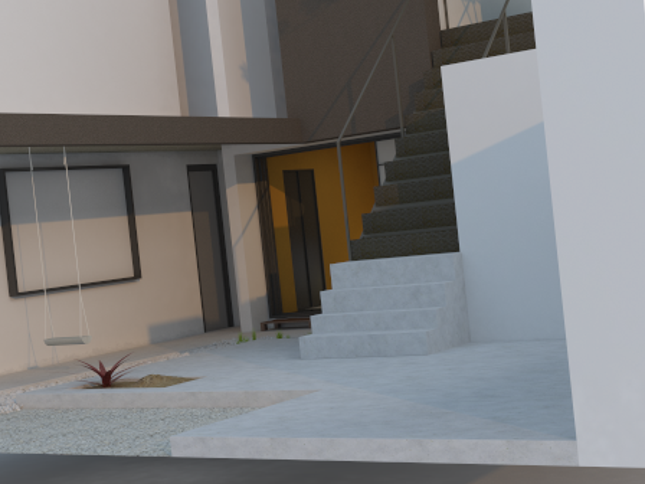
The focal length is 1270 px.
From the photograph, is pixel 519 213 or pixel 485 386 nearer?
pixel 485 386

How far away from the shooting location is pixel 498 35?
1272cm

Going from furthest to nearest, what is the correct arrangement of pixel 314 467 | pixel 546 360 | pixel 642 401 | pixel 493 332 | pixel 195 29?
pixel 195 29, pixel 493 332, pixel 314 467, pixel 546 360, pixel 642 401

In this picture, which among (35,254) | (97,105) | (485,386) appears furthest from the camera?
(97,105)

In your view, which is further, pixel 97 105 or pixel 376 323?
pixel 97 105

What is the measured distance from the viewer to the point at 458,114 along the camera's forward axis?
10371mm

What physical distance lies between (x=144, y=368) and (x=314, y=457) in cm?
473

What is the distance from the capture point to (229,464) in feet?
33.3

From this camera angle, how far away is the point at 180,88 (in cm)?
1591

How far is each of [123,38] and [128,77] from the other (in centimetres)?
44

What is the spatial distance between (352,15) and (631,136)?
8.02 m

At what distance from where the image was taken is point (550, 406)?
6765 mm

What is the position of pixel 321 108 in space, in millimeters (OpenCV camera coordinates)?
(-14, -1409, 13529)

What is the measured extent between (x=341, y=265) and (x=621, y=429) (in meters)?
5.36

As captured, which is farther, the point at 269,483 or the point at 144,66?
the point at 144,66

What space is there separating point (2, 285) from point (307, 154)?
15.8 ft

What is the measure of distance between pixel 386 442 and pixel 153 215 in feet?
28.4

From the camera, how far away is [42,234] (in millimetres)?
12931

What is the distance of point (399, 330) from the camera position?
1009cm

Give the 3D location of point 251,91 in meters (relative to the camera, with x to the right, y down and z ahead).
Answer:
(-0.84, -1.77, 14.96)

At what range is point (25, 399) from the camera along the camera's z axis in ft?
32.3

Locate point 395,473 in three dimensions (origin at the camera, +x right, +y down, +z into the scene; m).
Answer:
(0.52, 1.66, 9.20)

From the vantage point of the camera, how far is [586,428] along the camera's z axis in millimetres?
5728
